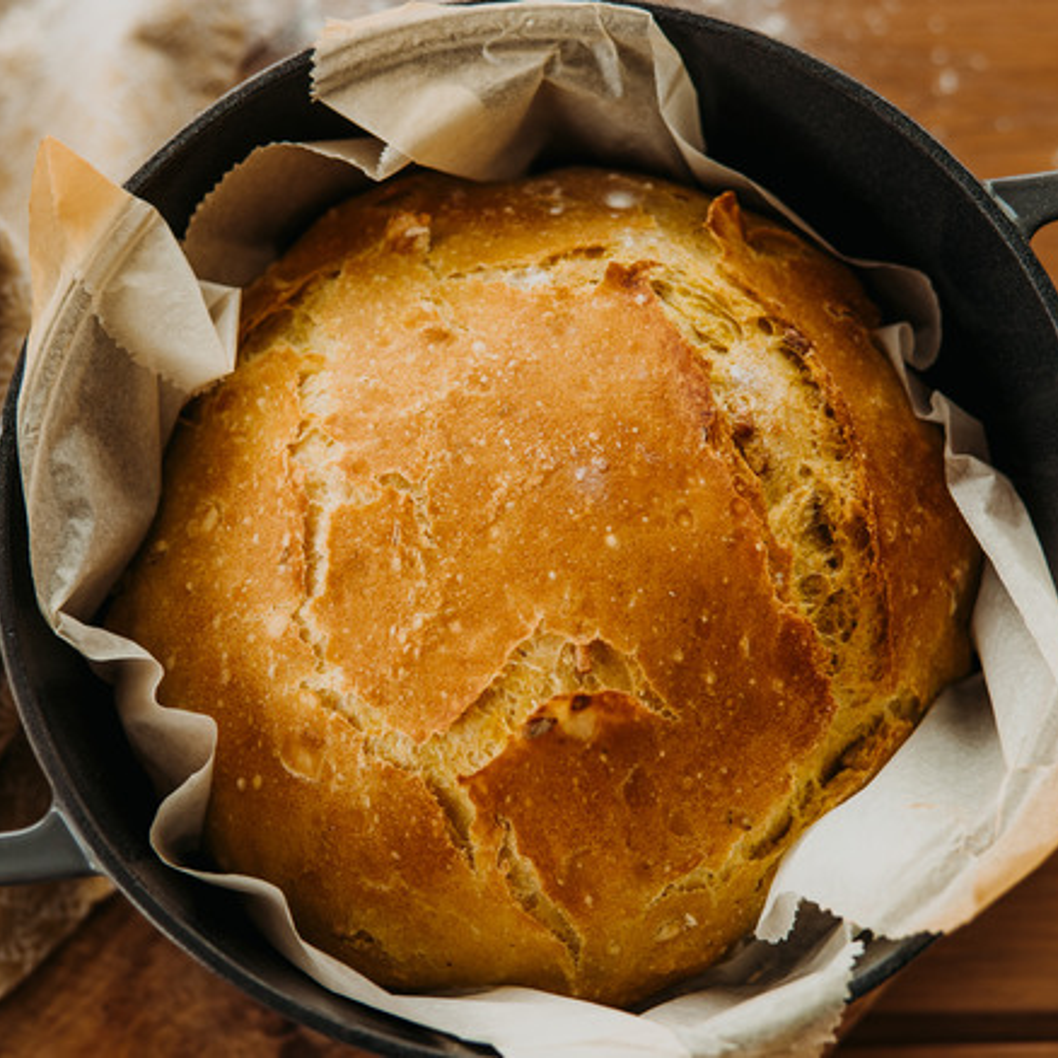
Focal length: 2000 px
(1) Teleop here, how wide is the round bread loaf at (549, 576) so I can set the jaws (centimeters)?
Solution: 20.4 cm.
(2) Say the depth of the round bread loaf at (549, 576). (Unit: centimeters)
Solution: 47.0 cm.
